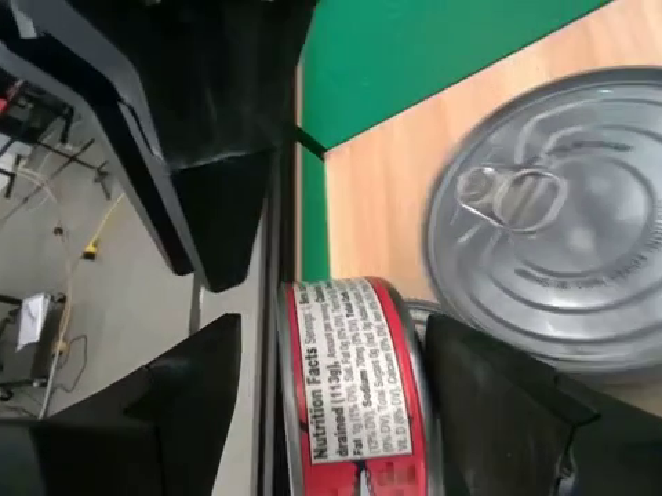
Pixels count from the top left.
Left or right of the gripper: the tin lid?
Options: right | left
right
In the wrist camera's image, what's the vertical gap between the tin lid and the gripper's pointing direction?
Options: up by 1 inch | down by 1 inch
up by 1 inch
